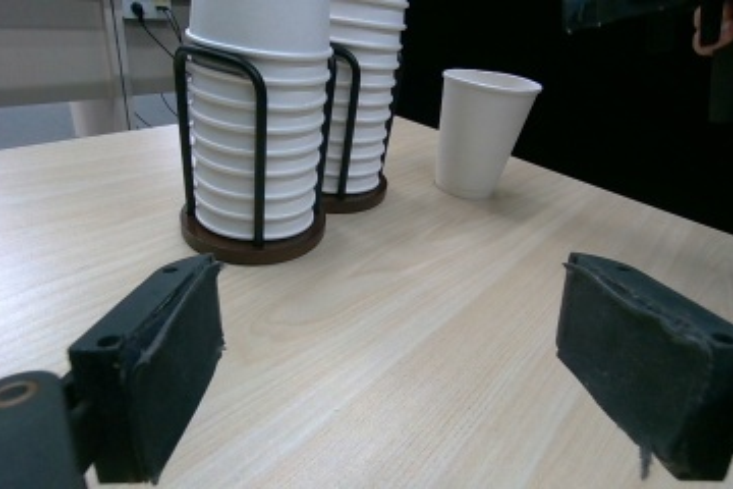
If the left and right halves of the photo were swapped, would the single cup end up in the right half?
No

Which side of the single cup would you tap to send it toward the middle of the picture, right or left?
Right

